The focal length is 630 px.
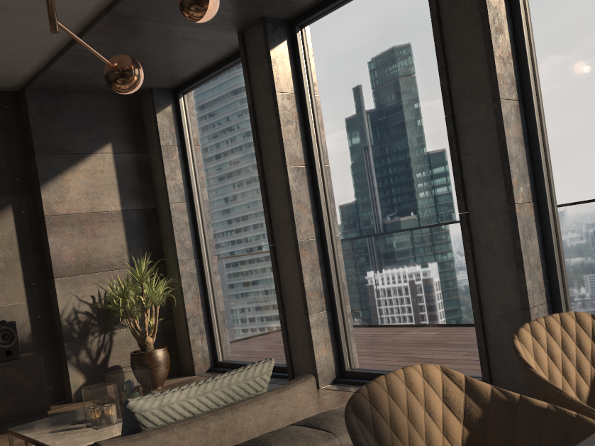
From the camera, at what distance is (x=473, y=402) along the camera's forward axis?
4.47 ft

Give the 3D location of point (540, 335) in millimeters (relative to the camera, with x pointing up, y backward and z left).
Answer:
(-303, -1678, -657)

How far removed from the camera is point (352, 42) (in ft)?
15.8

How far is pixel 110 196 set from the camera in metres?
6.43

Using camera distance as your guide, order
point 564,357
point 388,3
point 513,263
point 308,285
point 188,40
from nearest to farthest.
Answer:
point 564,357, point 513,263, point 388,3, point 308,285, point 188,40

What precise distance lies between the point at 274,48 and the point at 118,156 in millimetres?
2307

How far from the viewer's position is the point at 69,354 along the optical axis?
5927 millimetres

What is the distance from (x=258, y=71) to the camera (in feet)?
17.3

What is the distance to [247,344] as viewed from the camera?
6172 millimetres

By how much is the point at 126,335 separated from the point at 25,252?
1263 millimetres

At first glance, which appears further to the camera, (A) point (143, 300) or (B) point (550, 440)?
(A) point (143, 300)

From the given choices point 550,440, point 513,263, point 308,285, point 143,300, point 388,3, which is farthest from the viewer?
point 143,300

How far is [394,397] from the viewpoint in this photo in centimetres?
125

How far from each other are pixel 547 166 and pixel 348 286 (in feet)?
6.22

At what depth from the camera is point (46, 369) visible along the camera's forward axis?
596cm

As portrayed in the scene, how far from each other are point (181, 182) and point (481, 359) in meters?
3.87

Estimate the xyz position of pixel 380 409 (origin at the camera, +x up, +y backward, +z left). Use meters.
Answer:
(-0.37, -1.21, -0.16)

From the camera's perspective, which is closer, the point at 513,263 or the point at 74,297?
the point at 513,263

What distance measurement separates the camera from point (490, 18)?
3.64m

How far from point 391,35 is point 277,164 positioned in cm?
135

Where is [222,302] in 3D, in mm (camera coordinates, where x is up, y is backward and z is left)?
(-823, -6440, 778)

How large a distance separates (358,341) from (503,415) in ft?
12.2

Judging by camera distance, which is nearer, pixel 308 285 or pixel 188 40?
pixel 308 285
